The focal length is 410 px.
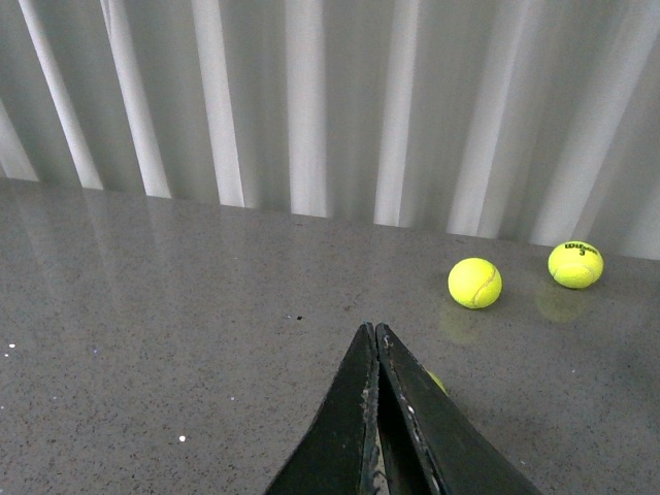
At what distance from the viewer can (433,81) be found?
0.606 m

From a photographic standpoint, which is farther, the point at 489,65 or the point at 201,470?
the point at 489,65

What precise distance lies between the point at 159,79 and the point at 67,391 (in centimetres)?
50.7

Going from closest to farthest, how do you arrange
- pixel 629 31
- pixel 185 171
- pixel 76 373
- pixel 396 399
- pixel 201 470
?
pixel 396 399
pixel 201 470
pixel 76 373
pixel 629 31
pixel 185 171

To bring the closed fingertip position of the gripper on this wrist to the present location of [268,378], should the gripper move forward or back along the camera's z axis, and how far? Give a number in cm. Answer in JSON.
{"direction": "forward", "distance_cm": 33.1}

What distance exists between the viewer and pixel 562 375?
1.477ft

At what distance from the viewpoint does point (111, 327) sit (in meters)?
0.493

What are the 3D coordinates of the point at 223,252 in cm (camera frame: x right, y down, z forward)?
(-16.8, -0.2, 65.0)

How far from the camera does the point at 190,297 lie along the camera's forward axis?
54.6 cm

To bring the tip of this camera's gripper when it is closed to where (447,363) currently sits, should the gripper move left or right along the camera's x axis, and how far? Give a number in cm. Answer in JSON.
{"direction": "right", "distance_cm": 12.3}

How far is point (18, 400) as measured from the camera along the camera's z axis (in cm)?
40.1

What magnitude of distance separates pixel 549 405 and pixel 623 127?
426 millimetres

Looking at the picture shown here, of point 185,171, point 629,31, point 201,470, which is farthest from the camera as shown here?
point 185,171

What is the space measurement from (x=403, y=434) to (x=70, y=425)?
0.419 meters

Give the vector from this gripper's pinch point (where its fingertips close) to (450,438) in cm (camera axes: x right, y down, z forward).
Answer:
(1.0, 0.8, -3.8)

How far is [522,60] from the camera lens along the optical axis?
0.565 meters

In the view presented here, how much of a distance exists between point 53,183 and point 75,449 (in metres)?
0.711

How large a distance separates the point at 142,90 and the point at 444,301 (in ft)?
1.968

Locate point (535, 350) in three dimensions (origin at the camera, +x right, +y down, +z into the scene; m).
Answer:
(0.243, 0.114, 0.483)

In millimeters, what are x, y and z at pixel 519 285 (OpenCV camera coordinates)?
(276, 46, 597)

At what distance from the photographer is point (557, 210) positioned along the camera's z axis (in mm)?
673

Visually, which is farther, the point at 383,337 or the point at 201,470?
the point at 201,470

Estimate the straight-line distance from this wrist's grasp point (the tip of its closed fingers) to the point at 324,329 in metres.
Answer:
0.406

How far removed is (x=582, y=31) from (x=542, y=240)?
321 millimetres

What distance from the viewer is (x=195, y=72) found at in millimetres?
662

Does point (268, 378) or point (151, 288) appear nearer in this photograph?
point (268, 378)

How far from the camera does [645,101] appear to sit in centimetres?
56.2
